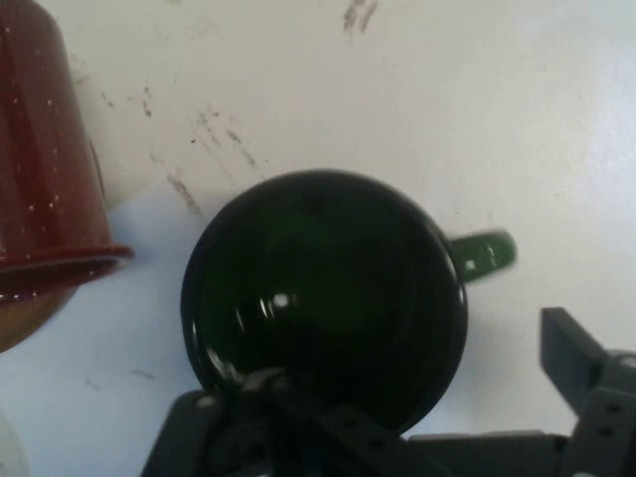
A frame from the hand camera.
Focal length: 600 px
**The spot at (x=521, y=317) vs the red speckled mug located at (x=45, y=149), which is nearer the lens?**
red speckled mug located at (x=45, y=149)

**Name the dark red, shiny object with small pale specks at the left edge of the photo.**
An enamel-style mug

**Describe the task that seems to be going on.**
Picking up or placing a green mug

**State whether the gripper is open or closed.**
Open

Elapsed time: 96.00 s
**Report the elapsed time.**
The elapsed time is 96.00 s.

**What's the depth to the spot at (x=108, y=328), in inches? Number only.**
11.0

